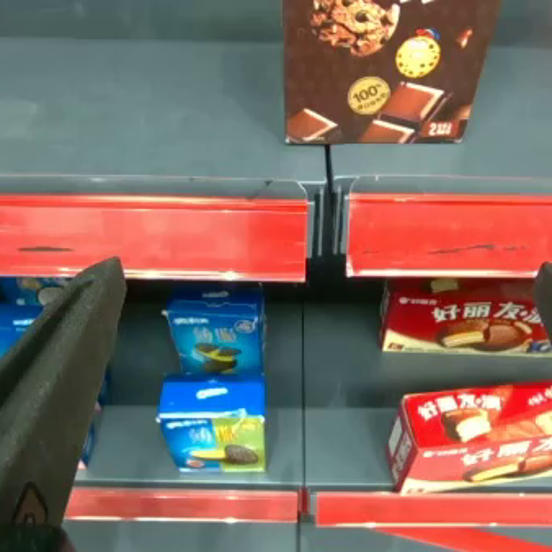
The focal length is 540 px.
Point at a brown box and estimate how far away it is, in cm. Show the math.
Pixel: (387, 69)
Endpoints: (284, 72), (480, 72)
Size in pixels = 480 - 284 = 196 px
Actual size ≈ 8.7 cm
Depth = focal length · actual size / size in pixels = 540 · 8.7 / 196 = 24.0 cm
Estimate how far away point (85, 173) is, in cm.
25.8
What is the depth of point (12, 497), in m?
0.072
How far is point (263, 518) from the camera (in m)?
0.587
